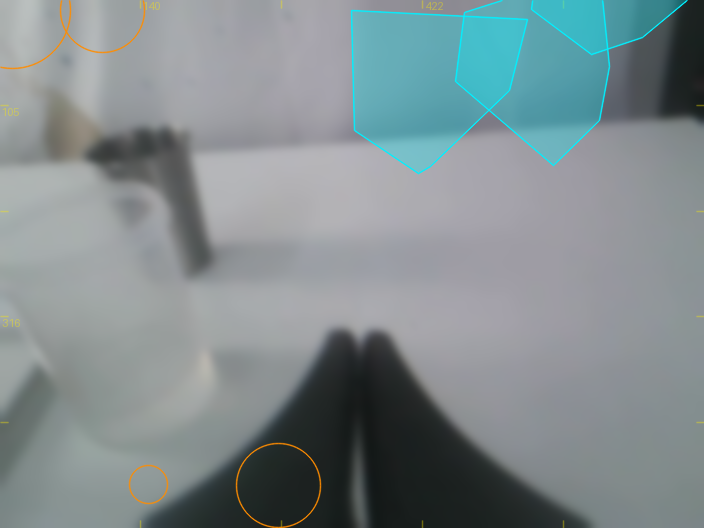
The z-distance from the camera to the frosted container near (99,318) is 10 inches.
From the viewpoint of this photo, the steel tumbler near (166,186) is 17 inches away.
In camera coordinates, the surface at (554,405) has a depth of 12 inches.
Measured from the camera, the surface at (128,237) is 10 inches away.
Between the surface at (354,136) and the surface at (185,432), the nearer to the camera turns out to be the surface at (185,432).
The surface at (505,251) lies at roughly 18 inches from the camera.
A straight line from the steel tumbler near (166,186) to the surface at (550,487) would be 13 inches long.
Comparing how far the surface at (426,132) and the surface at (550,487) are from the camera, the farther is the surface at (426,132).
